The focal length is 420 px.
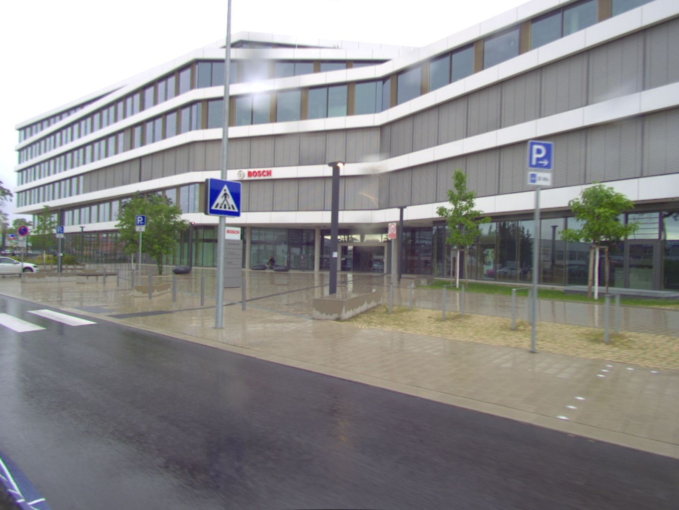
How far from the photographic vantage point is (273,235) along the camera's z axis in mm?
47197

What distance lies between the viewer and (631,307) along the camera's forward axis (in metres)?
12.6

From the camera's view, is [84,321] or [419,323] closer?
[419,323]

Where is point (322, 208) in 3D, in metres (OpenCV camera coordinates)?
(-1.62, -4.28, 39.55)

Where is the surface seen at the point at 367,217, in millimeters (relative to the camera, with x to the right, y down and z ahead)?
(2506, -3205, 37619)

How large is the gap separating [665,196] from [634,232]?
22.0ft

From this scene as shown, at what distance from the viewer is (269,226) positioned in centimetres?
4325

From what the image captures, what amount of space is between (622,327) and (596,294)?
8.27 m

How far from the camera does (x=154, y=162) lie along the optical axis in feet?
164

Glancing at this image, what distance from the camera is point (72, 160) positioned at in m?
67.5

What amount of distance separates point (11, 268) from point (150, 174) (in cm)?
2318

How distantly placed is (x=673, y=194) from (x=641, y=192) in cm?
130

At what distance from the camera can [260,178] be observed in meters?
41.4

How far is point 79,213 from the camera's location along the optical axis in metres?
68.1

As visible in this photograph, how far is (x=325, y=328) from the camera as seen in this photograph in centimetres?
3898

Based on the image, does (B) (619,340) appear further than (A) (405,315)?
No

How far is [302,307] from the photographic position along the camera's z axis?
12.9 m

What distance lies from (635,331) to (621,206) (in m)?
8.99

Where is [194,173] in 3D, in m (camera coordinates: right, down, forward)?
(-15.15, -8.24, 44.02)

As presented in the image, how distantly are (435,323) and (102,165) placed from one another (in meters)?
62.0

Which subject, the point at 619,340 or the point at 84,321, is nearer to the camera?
the point at 619,340

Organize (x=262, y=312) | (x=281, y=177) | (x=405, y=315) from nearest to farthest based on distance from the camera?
1. (x=405, y=315)
2. (x=262, y=312)
3. (x=281, y=177)

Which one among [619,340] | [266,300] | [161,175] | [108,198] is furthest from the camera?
[108,198]
